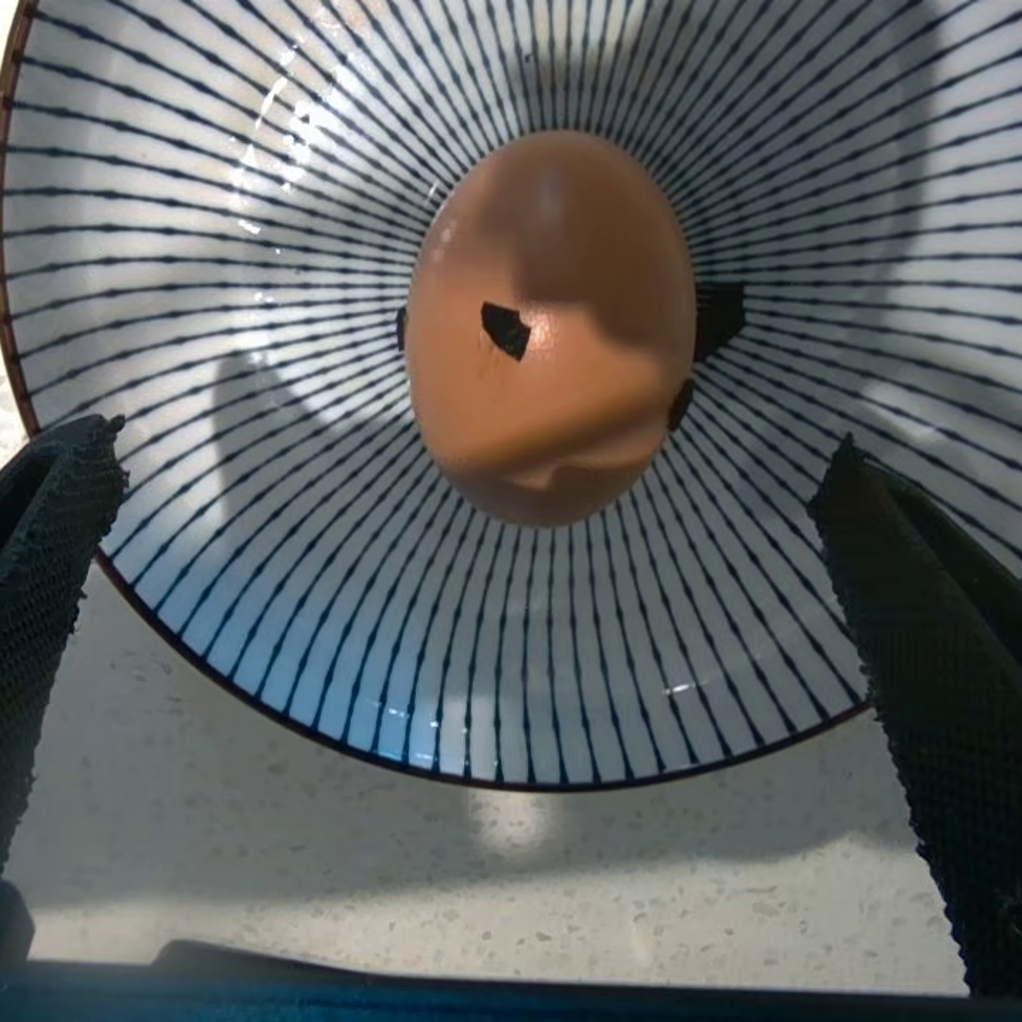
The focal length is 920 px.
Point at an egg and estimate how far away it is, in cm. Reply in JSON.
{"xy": [551, 288], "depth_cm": 12.0}
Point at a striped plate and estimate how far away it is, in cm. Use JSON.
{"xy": [941, 165], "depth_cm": 14.6}
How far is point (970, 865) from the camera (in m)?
0.087
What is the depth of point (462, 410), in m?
0.133
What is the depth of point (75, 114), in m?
0.137
